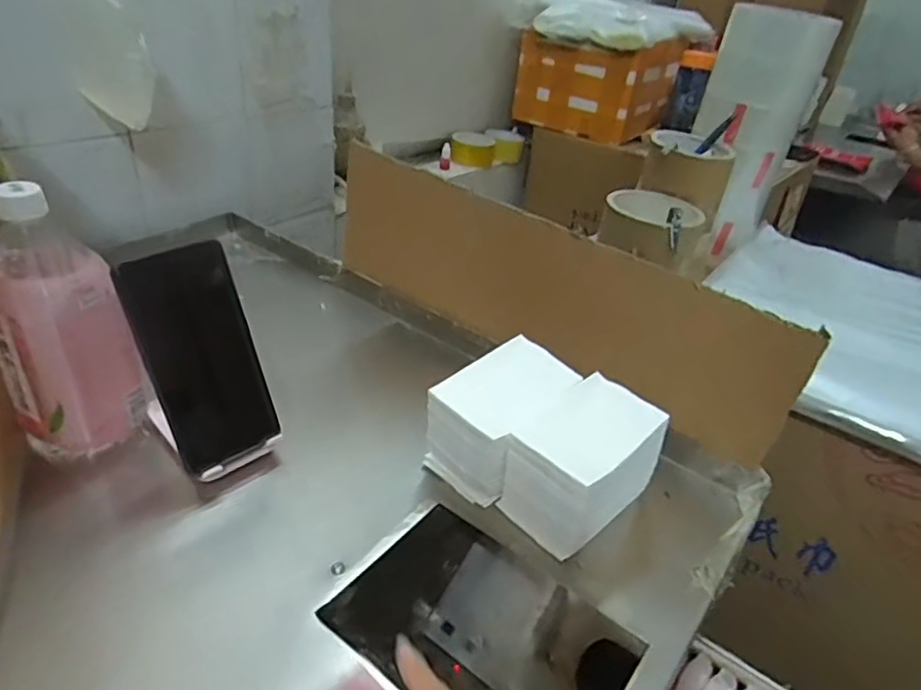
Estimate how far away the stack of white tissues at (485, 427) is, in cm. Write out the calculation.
Edges: (534, 342), (440, 478)
Actual span ≈ 12.9 cm
Span in pixels = √((534 - 440)² + (478 - 342)²) = 165 px
Focal length ≈ 620 px
Depth = focal length · actual span / span in pixels = 620 · 12.9 / 165 = 48.5 cm
